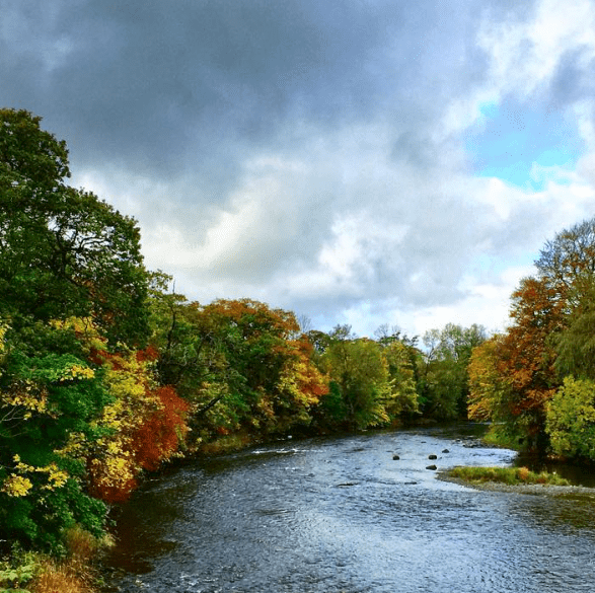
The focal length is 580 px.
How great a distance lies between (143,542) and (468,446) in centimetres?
3461

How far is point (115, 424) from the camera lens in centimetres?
1865

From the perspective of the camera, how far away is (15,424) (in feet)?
41.7

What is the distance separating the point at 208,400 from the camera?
41.8 meters

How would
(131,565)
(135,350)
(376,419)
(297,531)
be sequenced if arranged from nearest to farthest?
(131,565) → (297,531) → (135,350) → (376,419)

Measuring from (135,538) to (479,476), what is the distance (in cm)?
1775

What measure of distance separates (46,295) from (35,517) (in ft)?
22.5

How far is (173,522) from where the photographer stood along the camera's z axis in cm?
2056

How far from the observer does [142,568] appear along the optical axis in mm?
15206

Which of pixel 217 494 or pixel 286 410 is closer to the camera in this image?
pixel 217 494

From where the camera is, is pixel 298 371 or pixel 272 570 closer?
pixel 272 570

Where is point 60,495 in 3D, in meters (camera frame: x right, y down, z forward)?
(-5.54, 4.71, 13.84)

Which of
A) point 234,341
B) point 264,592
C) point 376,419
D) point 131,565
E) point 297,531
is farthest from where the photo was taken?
point 376,419

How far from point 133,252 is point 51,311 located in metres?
3.33

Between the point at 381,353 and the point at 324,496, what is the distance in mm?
52969

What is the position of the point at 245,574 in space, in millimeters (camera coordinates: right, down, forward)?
(-1329, 7155, 14448)

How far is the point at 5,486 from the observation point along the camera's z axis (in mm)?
11548

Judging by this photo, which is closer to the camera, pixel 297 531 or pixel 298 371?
pixel 297 531

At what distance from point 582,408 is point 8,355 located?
3133cm

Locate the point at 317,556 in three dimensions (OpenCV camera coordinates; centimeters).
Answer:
(57, 746, 1597)

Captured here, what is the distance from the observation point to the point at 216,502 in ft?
79.0

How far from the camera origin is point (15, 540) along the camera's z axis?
12853 mm

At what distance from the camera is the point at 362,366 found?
6762 centimetres
